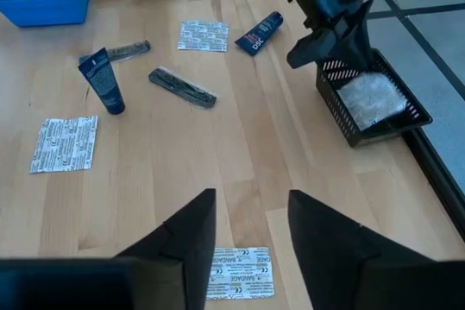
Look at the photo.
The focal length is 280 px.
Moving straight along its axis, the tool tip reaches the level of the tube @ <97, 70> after 0.288 meters.
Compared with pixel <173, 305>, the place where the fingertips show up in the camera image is higher.
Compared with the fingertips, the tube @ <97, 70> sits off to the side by 0.185 meters to the left.
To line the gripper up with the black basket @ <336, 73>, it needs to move 0.168 meters to the right.
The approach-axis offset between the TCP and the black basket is 0.387 meters.
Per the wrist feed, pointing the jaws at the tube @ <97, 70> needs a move up.
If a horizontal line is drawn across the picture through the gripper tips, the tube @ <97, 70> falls above it.
